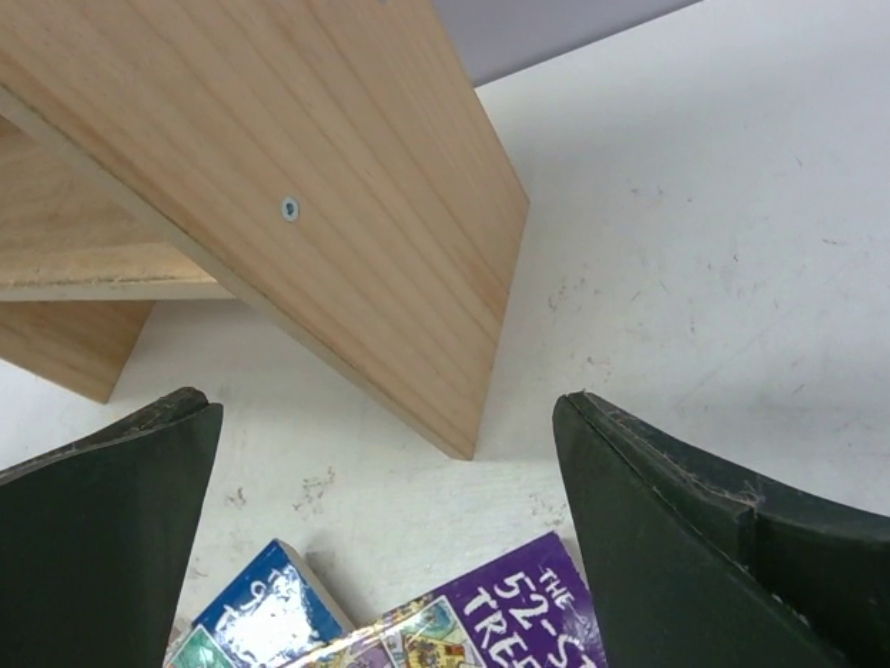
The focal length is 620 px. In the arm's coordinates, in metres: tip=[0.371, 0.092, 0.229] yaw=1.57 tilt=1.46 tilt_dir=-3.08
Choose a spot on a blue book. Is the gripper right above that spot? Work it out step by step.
Blue book: at (273, 617)
Where the gripper would land: (600, 570)
Gap right in the picture ≈ -0.179 m
Gap up in the picture ≈ -0.015 m
Picture right, in the arm's axes = (cos(yaw), sin(yaw)) = (cos(1.57), sin(1.57)) = (0.001, 1.000)
Picture up, in the arm's axes = (-sin(yaw), cos(yaw)) = (-1.000, 0.001)
Move = gap right × picture right + gap up × picture up = -0.179 × (0.001, 1.000) + (-0.015) × (-1.000, 0.001) = (0.015, -0.179) m
Target = tip + move = (0.371, 0.092) + (0.015, -0.179) = (0.386, -0.087) m
Distance to move = √(0.015² + (-0.179)²) = 0.180 m
Lined up (within 0.02 m)? 0.180 ≥ 0.02, so no
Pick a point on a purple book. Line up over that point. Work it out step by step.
Purple book: at (508, 617)
Where the gripper would land: (600, 570)
Gap right in the picture ≈ -0.042 m
Gap up in the picture ≈ -0.023 m
Picture right, in the arm's axes = (cos(yaw), sin(yaw)) = (cos(1.57), sin(1.57)) = (0.001, 1.000)
Picture up, in the arm's axes = (-sin(yaw), cos(yaw)) = (-1.000, 0.001)
Move = gap right × picture right + gap up × picture up = -0.042 × (0.001, 1.000) + (-0.023) × (-1.000, 0.001) = (0.023, -0.042) m
Target = tip + move = (0.371, 0.092) + (0.023, -0.042) = (0.394, 0.050) m
Distance to move = √(0.023² + (-0.042)²) = 0.048 m
Already lined up (within 0.02 m)? 0.048 ≥ 0.02, so no
